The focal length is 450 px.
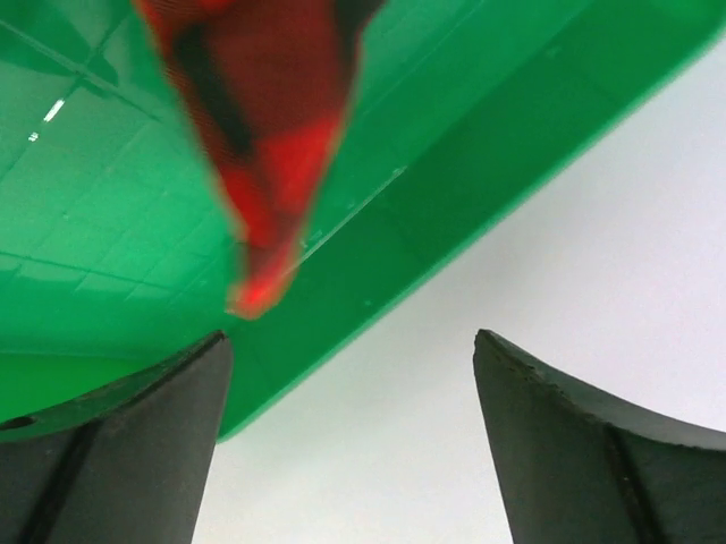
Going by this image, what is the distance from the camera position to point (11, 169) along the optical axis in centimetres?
15.3

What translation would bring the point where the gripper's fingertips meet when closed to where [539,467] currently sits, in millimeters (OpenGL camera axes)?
(42, -21, 53)

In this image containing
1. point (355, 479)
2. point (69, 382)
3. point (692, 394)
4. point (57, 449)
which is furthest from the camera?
point (355, 479)

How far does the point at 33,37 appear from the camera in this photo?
127 millimetres

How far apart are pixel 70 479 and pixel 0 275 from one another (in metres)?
0.165

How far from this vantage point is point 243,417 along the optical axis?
0.933 feet

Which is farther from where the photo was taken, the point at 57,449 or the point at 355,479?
the point at 355,479

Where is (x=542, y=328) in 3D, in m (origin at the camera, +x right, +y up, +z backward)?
(0.096, -0.028, -0.238)

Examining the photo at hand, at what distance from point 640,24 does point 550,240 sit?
114mm

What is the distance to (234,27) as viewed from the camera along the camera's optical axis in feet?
0.380

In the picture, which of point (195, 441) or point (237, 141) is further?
point (237, 141)

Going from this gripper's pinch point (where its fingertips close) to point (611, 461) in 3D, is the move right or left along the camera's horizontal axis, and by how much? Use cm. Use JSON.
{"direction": "right", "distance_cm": 4.3}

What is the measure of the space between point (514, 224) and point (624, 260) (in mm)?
59

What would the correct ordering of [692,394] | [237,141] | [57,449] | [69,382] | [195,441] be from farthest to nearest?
1. [69,382]
2. [692,394]
3. [237,141]
4. [195,441]
5. [57,449]

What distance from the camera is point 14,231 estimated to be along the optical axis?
0.564 ft

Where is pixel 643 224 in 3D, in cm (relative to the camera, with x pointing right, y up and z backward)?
(14.1, 2.6, -22.1)

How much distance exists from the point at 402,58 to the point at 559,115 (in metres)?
0.090

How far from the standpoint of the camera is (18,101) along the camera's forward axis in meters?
0.138

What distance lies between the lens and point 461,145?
0.255m

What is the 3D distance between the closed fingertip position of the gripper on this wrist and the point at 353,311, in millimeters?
116

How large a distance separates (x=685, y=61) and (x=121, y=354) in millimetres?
334

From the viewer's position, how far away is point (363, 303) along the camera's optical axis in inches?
10.36

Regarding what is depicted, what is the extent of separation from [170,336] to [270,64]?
0.211 metres

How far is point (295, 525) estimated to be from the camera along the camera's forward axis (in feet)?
0.944

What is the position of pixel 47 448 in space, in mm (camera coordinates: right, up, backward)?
(-43, -24, -60)

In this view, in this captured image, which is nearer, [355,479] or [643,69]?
[643,69]

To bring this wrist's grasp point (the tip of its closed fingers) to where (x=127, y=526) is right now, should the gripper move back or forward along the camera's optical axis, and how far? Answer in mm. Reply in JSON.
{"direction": "back", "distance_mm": 68}
